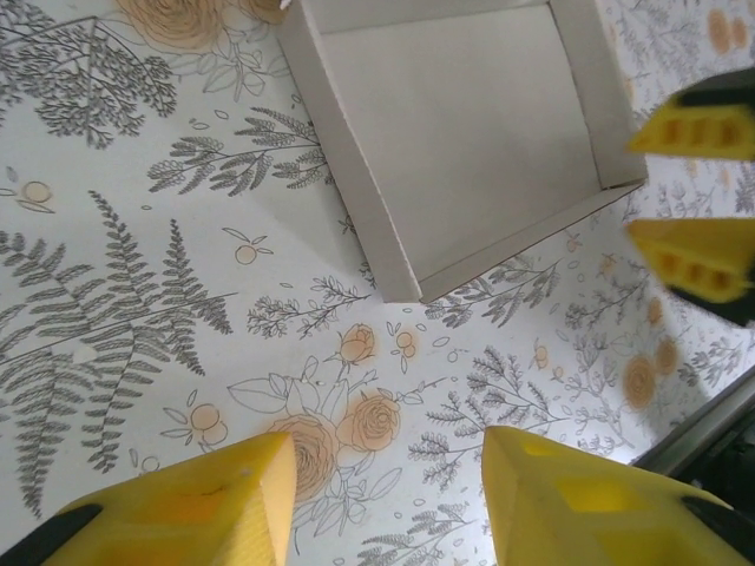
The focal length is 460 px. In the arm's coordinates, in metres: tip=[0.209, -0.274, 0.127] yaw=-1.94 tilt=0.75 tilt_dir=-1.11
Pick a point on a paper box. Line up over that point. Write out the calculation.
Paper box: at (472, 131)
Where the gripper would land: (243, 386)
Offset right in the image ≈ 0.124 m
Offset up in the image ≈ 0.132 m
Image right, in the arm's axes = (cos(yaw), sin(yaw)) = (cos(-1.94), sin(-1.94)) = (-0.361, -0.933)
Image up, in the arm's axes = (-sin(yaw), cos(yaw)) = (0.933, -0.361)
Move = offset right × image right + offset up × image up = 0.124 × (-0.361, -0.933) + 0.132 × (0.933, -0.361) = (0.078, -0.163) m
Goal = tip + move = (0.209, -0.274) + (0.078, -0.163) = (0.287, -0.437) m
Length of the move = √(0.078² + (-0.163)²) = 0.181 m
Lined up before the move (within 0.02 m)? 0.181 ≥ 0.02, so no
